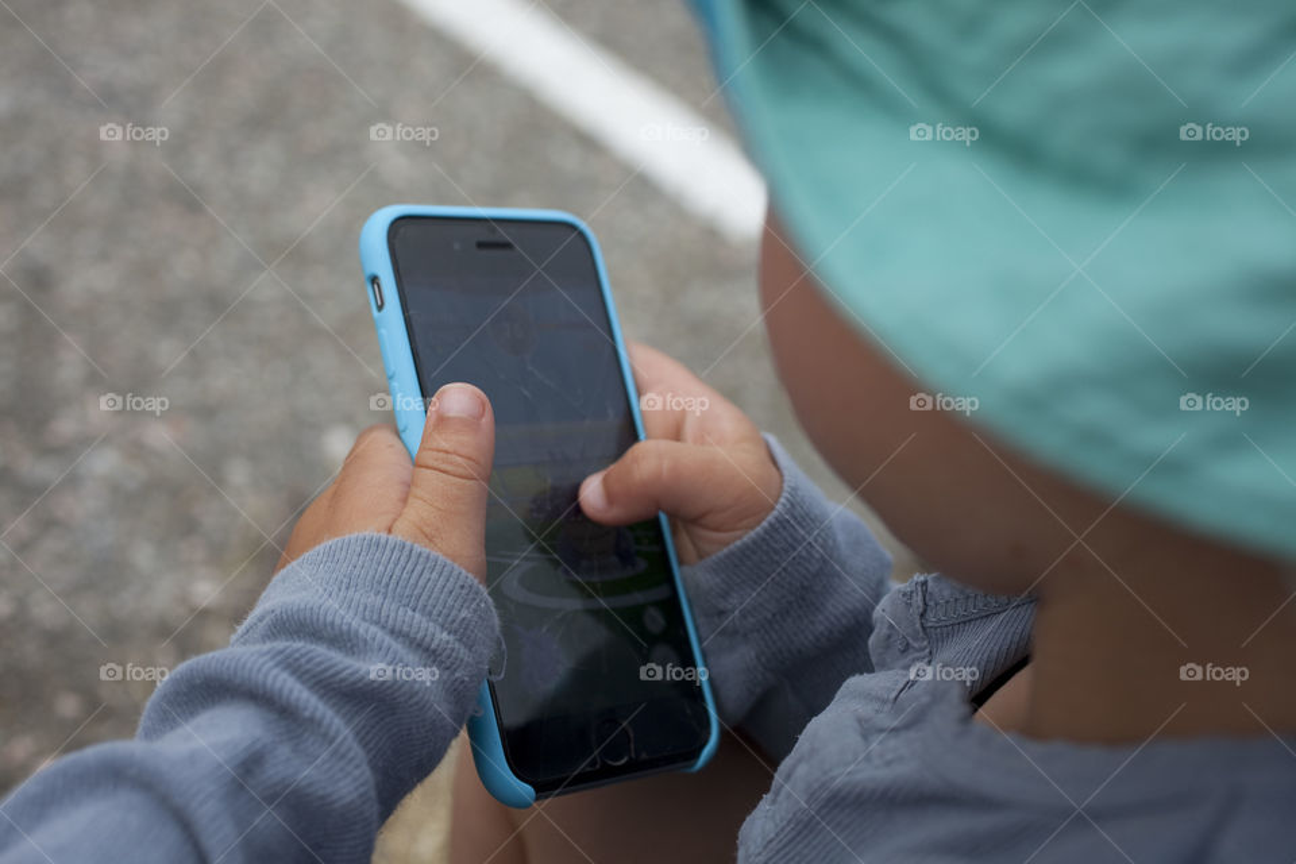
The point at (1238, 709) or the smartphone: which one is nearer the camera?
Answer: It looks like the point at (1238, 709) is nearer.
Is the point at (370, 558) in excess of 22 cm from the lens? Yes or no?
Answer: yes
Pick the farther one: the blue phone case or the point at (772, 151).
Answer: The blue phone case is the farther one.
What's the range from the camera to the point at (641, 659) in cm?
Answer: Approximately 35.6 cm.
